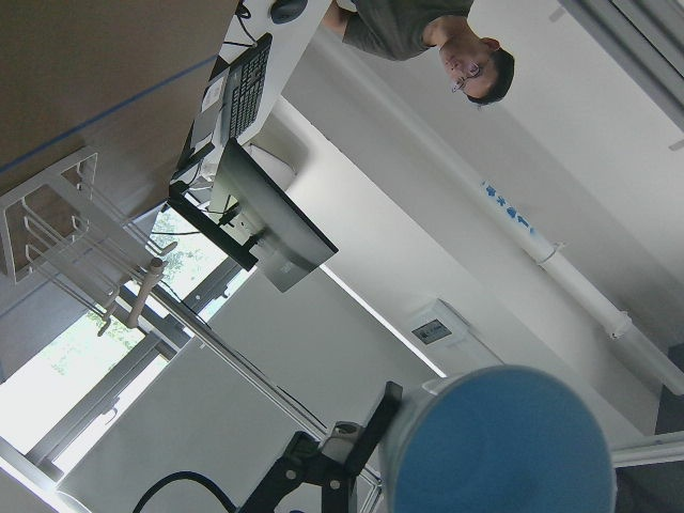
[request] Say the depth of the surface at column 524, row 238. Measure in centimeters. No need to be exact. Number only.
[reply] 254
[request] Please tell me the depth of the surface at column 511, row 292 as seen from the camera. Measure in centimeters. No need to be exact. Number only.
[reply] 250
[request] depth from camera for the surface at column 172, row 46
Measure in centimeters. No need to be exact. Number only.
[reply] 61
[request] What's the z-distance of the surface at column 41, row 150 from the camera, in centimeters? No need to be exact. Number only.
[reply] 54
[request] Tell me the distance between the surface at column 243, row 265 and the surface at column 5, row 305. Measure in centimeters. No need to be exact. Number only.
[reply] 52
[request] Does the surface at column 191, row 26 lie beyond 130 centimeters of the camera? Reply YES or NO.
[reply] NO
